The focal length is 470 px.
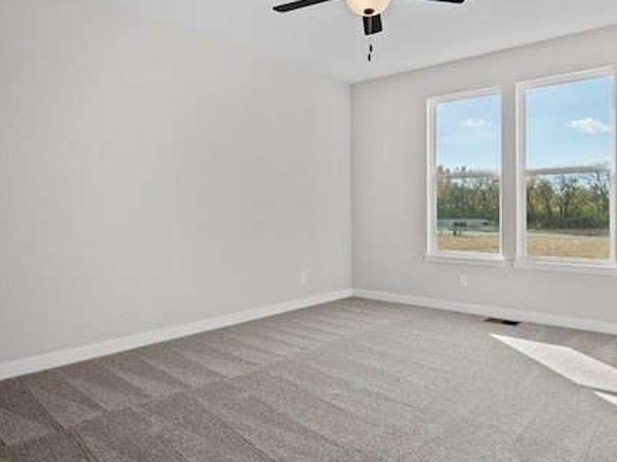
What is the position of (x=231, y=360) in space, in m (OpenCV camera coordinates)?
(-0.55, 0.96, 3.61)

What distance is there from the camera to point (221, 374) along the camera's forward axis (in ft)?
10.9

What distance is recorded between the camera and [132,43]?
13.1ft

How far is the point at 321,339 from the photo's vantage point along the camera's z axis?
408cm

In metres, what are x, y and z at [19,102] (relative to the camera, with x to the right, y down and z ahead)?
(-1.96, -0.89, 3.45)

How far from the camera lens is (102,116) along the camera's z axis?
3.84m

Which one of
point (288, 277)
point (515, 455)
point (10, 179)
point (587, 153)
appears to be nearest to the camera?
point (515, 455)

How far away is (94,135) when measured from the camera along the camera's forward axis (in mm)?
3805

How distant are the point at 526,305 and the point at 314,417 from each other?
2.83 m

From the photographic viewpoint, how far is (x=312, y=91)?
5.48 meters

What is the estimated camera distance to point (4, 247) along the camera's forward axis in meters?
3.40

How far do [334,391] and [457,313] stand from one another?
239cm

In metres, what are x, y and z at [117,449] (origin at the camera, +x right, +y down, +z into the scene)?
(-0.88, 1.03, 2.36)

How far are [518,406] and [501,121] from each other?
304 centimetres

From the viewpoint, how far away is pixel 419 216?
5.36 m

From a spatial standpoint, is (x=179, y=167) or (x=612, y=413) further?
(x=179, y=167)

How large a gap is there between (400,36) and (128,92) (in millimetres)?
2418

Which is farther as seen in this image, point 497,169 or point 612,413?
point 497,169

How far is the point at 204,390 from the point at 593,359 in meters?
2.75

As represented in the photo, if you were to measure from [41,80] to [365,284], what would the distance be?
3918 mm

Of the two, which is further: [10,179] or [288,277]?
[288,277]

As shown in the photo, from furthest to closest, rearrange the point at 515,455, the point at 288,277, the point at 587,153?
the point at 288,277 → the point at 587,153 → the point at 515,455

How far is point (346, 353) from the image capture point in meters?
3.66
